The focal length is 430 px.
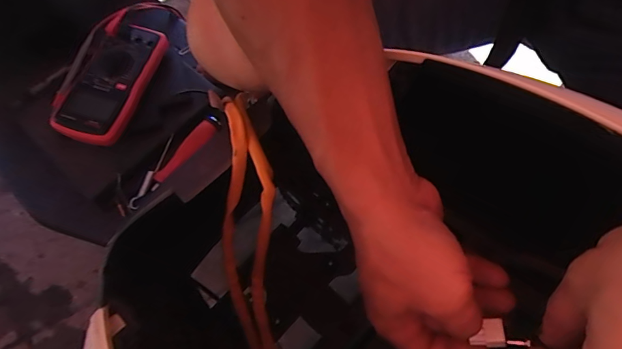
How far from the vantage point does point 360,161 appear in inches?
8.94

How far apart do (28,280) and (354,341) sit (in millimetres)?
591

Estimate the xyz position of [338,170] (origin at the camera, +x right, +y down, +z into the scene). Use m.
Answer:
(0.015, -0.002, 0.228)

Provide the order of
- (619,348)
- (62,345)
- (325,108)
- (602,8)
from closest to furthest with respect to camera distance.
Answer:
(619,348), (325,108), (602,8), (62,345)

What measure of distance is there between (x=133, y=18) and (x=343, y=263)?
1.457ft

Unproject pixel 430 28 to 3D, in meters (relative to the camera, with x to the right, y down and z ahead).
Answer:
(0.101, -0.123, 0.362)

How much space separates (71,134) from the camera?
51.8 centimetres

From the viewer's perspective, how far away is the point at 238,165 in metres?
0.299

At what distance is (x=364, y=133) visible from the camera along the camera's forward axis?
227 millimetres

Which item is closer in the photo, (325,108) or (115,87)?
(325,108)

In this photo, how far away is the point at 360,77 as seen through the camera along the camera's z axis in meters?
0.227

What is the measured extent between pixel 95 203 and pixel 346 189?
0.418 m

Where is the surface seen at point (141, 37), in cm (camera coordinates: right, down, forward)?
(-22.9, -18.5, 57.5)

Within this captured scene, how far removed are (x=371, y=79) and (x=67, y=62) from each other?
528 mm

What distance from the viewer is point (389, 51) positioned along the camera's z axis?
0.249 metres

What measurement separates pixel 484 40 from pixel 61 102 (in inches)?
18.91

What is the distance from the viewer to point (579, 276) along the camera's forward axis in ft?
0.638

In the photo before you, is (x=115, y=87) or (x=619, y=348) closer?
(x=619, y=348)

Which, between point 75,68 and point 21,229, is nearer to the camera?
point 75,68

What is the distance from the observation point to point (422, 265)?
8.75 inches

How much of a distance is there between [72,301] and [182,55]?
479 mm

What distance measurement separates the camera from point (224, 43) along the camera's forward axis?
0.294 metres

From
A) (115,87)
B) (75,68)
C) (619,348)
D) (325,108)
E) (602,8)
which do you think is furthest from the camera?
(75,68)
